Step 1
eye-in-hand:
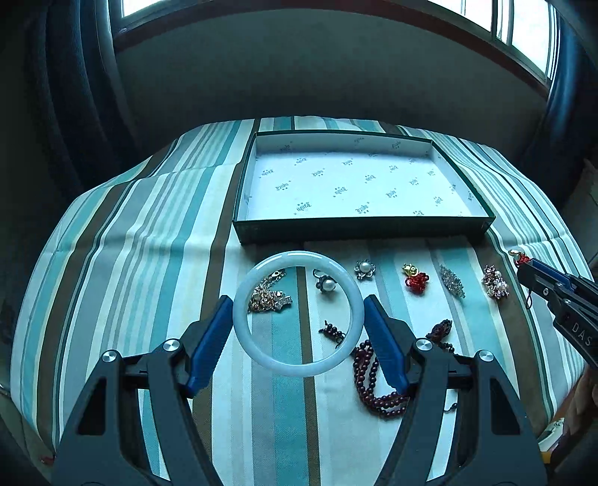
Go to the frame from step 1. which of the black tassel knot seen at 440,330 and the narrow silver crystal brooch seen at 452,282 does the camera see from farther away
the narrow silver crystal brooch

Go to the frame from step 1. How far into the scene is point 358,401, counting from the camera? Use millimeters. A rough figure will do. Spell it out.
one hundred forty-two millimetres

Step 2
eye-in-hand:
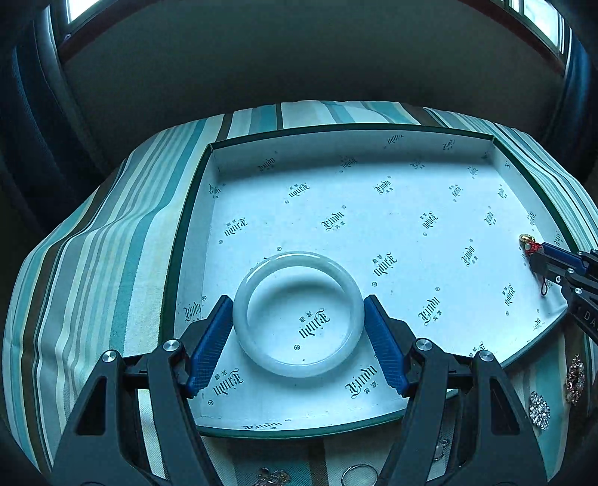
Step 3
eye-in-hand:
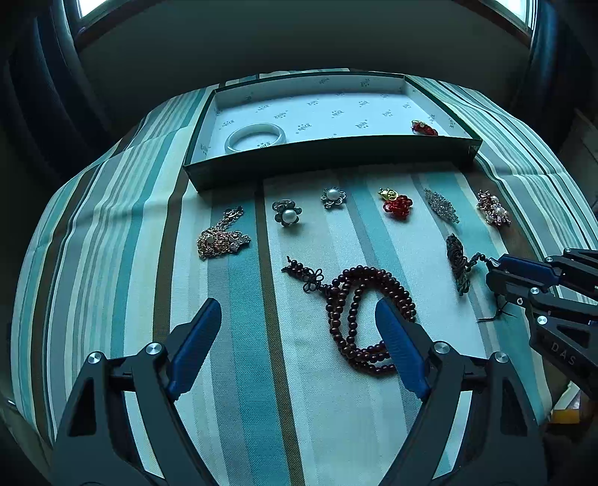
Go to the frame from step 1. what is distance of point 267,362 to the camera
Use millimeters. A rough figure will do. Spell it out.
one hundred millimetres

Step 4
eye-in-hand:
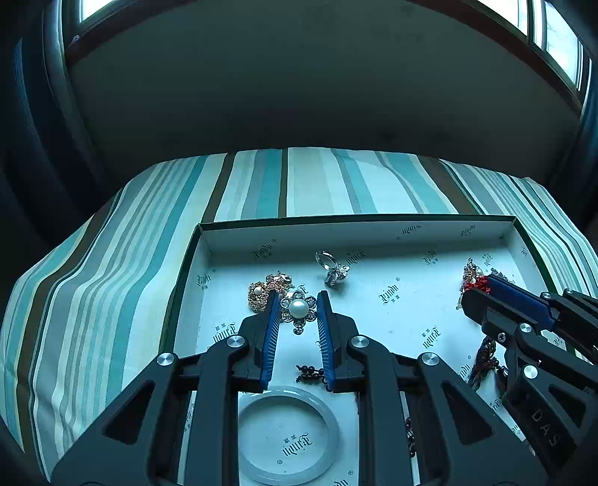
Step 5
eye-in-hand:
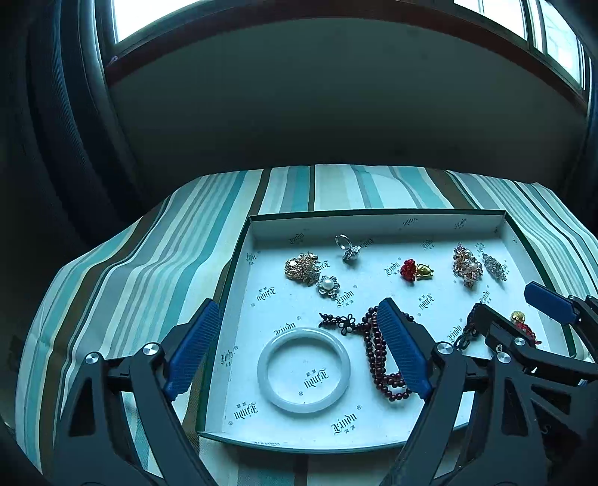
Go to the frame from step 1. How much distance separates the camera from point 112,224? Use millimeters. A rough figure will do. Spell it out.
two hundred sixty-four millimetres

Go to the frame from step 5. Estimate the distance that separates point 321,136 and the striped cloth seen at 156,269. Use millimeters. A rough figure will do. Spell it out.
five hundred twenty-seven millimetres

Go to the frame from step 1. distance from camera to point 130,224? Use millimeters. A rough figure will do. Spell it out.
two hundred sixty-three millimetres

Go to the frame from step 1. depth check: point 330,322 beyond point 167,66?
no

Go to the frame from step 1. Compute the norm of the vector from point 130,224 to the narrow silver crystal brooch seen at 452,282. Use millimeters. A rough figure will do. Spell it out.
four hundred eleven millimetres

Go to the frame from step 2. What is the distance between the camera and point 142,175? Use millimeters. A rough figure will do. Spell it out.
two hundred sixty-two millimetres

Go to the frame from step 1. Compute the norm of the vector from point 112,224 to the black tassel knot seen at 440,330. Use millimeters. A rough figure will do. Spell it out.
four hundred thirty-three millimetres

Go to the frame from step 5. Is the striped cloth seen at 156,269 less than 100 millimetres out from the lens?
no

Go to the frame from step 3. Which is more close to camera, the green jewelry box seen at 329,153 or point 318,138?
the green jewelry box seen at 329,153

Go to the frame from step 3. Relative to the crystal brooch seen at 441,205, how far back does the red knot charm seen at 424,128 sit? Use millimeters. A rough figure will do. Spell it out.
sixty-four millimetres

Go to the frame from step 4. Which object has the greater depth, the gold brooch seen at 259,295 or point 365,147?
point 365,147

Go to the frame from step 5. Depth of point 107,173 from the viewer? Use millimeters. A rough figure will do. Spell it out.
five hundred three millimetres

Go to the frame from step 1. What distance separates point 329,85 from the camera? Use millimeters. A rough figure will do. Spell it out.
six hundred twenty-eight millimetres

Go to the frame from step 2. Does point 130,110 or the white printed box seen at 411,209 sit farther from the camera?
point 130,110

